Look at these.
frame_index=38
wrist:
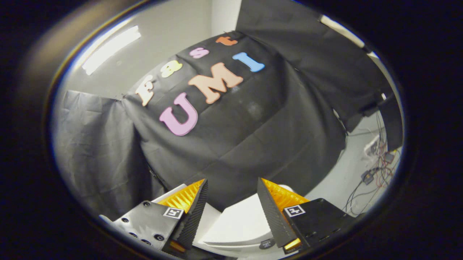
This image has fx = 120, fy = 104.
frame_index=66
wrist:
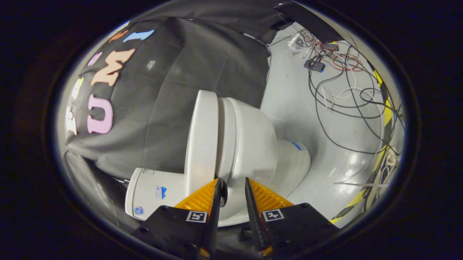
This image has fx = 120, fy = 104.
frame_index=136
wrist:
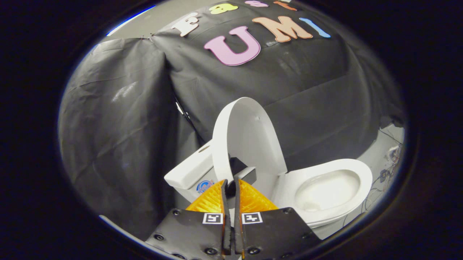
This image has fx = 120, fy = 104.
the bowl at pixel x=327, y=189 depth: 25.8 cm.
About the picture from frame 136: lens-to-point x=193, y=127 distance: 71.7 cm.
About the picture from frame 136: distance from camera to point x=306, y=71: 49.6 cm.
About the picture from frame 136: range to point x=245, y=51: 51.7 cm.
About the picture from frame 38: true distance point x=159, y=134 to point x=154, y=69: 80.4 cm.
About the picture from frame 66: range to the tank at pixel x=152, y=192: 32.9 cm.
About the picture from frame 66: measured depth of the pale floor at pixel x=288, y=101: 55.1 cm.
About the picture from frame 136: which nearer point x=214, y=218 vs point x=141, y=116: Point x=214, y=218.
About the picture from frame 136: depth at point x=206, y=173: 24.5 cm.
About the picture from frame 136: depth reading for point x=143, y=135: 41.8 cm.
